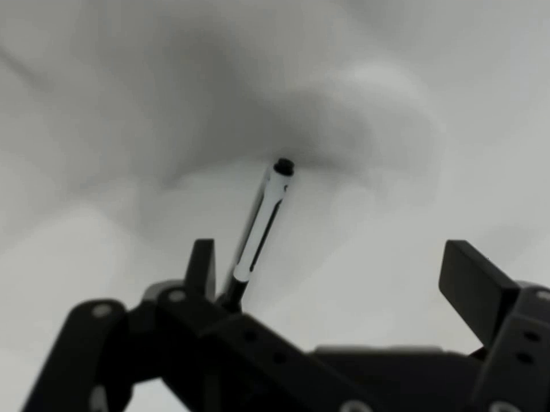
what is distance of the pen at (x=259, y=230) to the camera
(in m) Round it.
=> 0.23
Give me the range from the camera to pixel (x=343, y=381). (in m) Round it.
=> 0.08
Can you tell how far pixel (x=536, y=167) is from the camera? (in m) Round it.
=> 0.23
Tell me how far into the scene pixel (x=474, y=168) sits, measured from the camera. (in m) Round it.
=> 0.22
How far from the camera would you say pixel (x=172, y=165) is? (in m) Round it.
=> 0.20
